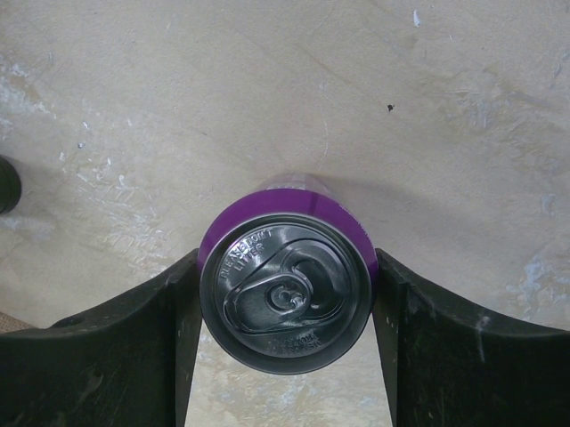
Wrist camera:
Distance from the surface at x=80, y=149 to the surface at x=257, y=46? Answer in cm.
About 12.7 cm

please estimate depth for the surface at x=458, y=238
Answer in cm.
About 21.9 cm

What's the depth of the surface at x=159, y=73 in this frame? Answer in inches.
About 8.2 in

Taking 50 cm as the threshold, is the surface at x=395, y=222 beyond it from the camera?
No

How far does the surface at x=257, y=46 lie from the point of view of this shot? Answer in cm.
About 20.3 cm

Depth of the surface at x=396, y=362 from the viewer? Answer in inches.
About 3.1 in

